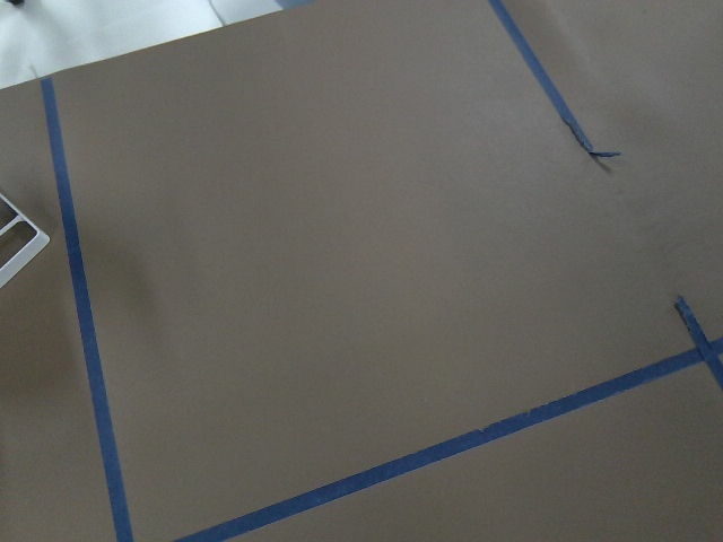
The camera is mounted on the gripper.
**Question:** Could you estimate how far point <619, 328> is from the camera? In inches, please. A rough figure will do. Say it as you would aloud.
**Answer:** fourteen inches

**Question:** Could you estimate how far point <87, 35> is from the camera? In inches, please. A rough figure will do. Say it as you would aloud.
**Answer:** twenty-three inches

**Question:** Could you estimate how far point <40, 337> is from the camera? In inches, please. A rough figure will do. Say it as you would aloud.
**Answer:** fifteen inches

